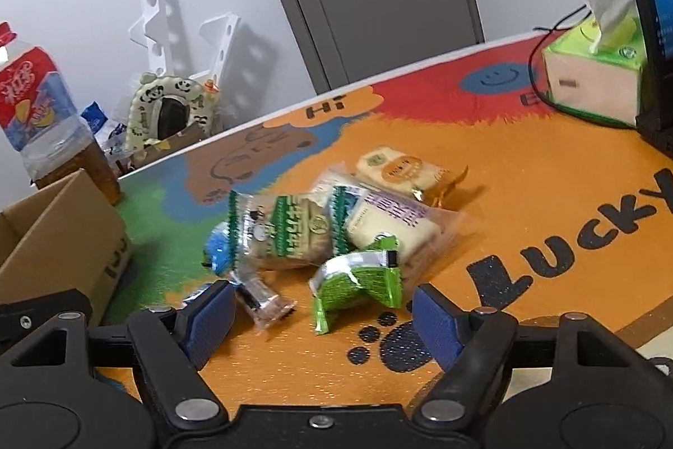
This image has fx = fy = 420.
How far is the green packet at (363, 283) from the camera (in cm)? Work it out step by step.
Physical size ~ 5.2 cm
Edge pixels: (313, 300), (400, 271)
Size in pixels = sqrt((400 - 313)**2 + (300 - 271)**2) = 92 px
Distance = focal length * physical size / size in pixels = 420 * 5.2 / 92 = 23.7 cm
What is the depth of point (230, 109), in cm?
181.3
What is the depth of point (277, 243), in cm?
26.8
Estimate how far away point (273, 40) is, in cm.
182.0
